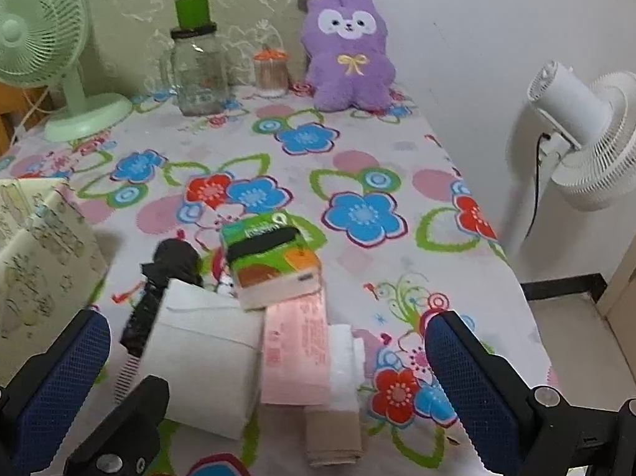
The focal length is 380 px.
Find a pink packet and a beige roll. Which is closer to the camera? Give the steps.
Pink packet: pixel (297, 350), depth ≈ 21.4 cm
Beige roll: pixel (331, 435), depth ≈ 18.3 cm
Depths: 18.3 < 21.4
Closer to the camera: beige roll
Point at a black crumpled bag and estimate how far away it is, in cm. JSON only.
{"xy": [170, 270], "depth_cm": 26.3}
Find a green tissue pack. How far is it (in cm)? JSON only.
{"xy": [275, 263], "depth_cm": 24.0}
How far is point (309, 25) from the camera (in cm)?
56.0
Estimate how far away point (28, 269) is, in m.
0.218
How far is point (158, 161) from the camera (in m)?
0.475
